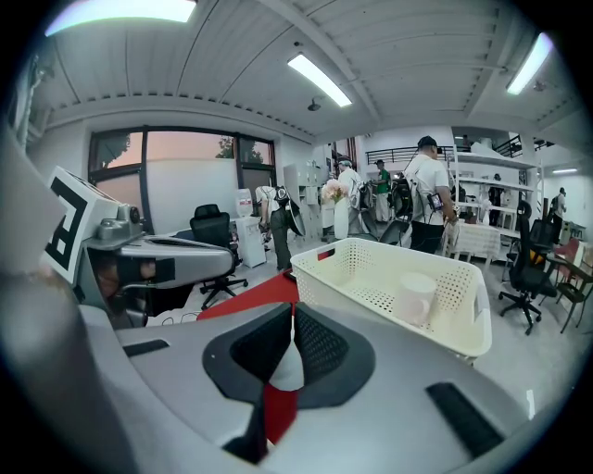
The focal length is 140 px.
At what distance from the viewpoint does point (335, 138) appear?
3.15 metres

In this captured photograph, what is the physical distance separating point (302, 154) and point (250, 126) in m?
1.50

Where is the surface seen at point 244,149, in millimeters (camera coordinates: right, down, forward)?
(-1113, -1829, 2625)

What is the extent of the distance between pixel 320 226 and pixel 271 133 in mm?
2435

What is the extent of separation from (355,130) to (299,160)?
5.113 ft

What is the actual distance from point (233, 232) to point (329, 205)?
245.3 centimetres

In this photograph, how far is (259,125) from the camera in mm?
2361

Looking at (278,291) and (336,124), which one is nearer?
(278,291)

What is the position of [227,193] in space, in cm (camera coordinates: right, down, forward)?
(-135.1, -80.7, 253.6)

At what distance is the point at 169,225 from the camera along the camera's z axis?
1831mm

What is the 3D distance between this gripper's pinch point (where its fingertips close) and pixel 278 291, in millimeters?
351

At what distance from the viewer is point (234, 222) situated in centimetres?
262.1

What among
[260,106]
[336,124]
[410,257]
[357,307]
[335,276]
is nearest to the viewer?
[357,307]

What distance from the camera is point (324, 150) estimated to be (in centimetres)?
401.6

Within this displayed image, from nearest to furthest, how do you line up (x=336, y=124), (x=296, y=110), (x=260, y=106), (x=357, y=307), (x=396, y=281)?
(x=357, y=307)
(x=396, y=281)
(x=260, y=106)
(x=296, y=110)
(x=336, y=124)

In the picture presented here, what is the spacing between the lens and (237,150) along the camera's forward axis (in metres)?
2.50

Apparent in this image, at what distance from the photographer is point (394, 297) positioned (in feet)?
1.05

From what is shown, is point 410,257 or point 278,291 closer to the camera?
point 410,257

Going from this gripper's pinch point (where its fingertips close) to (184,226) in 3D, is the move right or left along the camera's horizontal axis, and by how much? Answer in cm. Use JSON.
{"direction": "left", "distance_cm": 190.7}

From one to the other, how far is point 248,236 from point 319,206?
6.186ft

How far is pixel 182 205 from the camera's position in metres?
1.98

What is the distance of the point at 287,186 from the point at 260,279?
2025 mm

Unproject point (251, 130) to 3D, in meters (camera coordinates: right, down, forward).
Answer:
(-0.931, -2.171, 2.457)

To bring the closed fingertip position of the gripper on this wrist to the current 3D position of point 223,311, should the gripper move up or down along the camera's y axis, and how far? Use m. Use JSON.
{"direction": "down", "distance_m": 0.161}

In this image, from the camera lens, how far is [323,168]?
3421mm

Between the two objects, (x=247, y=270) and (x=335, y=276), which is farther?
(x=247, y=270)

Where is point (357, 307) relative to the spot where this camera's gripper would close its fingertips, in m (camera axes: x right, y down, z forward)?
(0.090, 0.047, 0.064)
